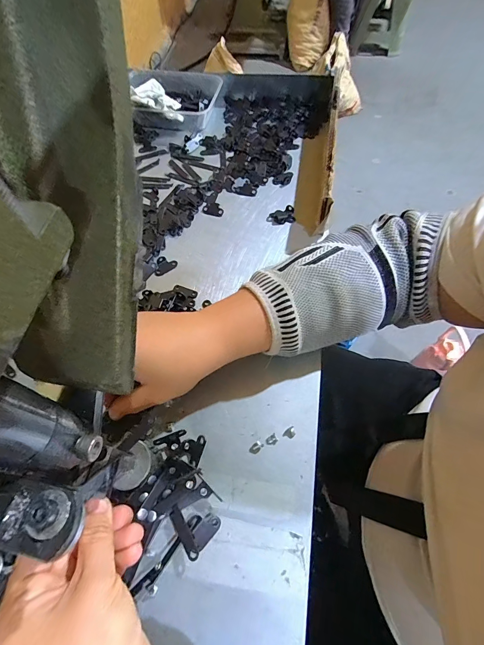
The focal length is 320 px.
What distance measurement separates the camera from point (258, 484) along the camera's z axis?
269 mm

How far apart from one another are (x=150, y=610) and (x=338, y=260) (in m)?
0.306

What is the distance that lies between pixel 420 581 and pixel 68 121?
0.437 metres

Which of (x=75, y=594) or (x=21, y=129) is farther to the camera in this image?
(x=75, y=594)

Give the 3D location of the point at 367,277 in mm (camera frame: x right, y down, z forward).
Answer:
(107, -40, 287)

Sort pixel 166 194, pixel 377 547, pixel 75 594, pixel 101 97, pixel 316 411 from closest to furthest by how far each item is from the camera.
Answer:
pixel 101 97
pixel 75 594
pixel 316 411
pixel 377 547
pixel 166 194

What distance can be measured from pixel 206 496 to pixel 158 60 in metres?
2.820

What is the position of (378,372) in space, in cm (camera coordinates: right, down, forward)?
(20.5, 7.5, 50.5)

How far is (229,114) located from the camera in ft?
1.754

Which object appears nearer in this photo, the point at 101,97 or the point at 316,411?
the point at 101,97

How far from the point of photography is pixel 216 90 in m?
0.535

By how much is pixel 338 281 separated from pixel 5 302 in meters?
0.255

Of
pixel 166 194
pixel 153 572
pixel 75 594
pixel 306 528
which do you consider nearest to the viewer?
pixel 75 594

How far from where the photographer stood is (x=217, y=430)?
0.288 meters

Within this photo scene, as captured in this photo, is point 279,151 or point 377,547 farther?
point 279,151

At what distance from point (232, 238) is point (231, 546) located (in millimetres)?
314

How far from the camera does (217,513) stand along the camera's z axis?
258 mm

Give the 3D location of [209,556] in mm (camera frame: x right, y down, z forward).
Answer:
(-25, 177, 246)

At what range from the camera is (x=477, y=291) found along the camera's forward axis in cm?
25.7

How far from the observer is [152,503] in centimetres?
25.2

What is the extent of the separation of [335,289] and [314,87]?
0.435 metres

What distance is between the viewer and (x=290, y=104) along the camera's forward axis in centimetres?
53.4

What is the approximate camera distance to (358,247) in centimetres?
29.4
